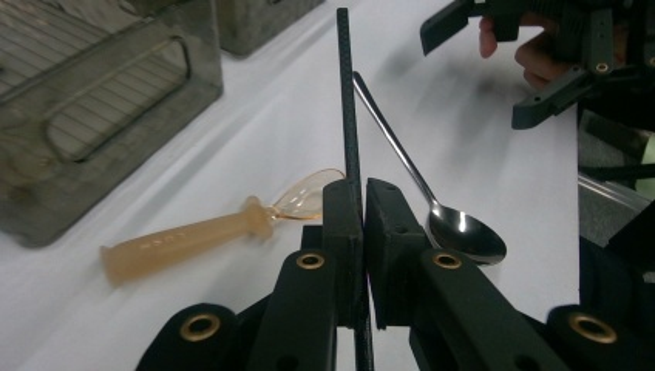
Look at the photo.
Pick the nearer of the amber spoon at pixel (200, 235) and pixel (593, 300). amber spoon at pixel (200, 235)
Pick the nearer of pixel (357, 108) and pixel (397, 353). pixel (397, 353)
Pick the nearer of pixel (108, 268) and pixel (294, 48). pixel (108, 268)
Pick the nearer of pixel (268, 190) and pixel (399, 319). pixel (399, 319)
